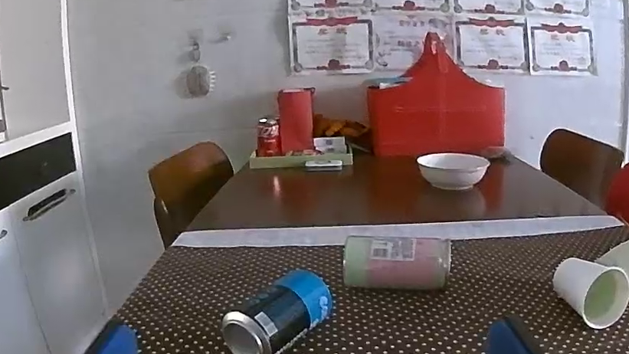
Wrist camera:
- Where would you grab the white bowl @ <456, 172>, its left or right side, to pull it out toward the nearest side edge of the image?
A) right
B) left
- A
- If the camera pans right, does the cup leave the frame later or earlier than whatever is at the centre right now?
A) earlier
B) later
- B
